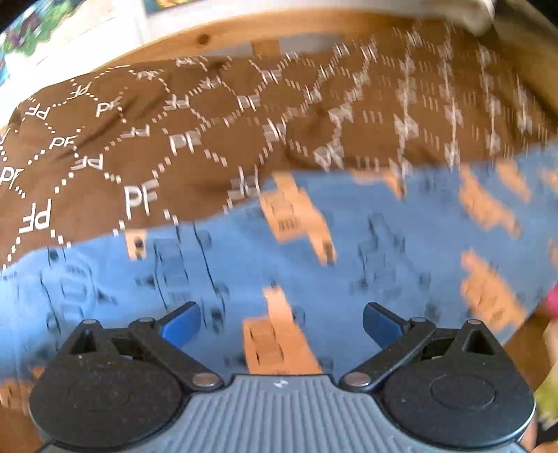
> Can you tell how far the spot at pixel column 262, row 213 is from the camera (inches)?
9.5 in
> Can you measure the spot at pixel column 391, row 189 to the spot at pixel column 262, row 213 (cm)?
13.2 cm
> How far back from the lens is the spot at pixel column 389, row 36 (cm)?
34.2 cm
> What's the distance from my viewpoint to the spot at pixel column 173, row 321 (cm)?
9.9 cm
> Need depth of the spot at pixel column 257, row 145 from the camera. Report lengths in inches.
11.5 in
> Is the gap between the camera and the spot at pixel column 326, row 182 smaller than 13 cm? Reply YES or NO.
NO
